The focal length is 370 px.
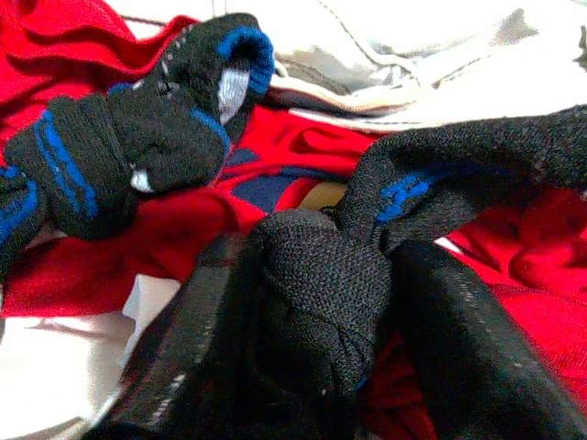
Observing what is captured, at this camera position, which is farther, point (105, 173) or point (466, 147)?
point (105, 173)

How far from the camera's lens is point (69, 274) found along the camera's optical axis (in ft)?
0.427

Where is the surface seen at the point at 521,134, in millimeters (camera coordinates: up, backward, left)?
(16, -72, -45)

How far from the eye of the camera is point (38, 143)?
11.5 centimetres

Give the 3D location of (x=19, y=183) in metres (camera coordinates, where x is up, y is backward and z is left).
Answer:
(0.010, -0.115, 0.084)

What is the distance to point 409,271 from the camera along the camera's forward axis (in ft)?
0.272

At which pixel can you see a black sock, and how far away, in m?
(321,293), 0.079 m

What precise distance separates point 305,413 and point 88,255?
100 mm

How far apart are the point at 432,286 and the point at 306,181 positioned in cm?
7.5

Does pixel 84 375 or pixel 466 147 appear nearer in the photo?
pixel 466 147

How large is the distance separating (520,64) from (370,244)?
10.2cm

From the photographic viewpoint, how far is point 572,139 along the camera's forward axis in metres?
0.068

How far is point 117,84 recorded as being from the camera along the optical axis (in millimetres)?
130

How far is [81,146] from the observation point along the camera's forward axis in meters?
0.114

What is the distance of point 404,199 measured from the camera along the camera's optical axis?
0.094 m

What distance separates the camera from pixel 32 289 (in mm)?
128

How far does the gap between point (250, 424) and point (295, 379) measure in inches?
0.48
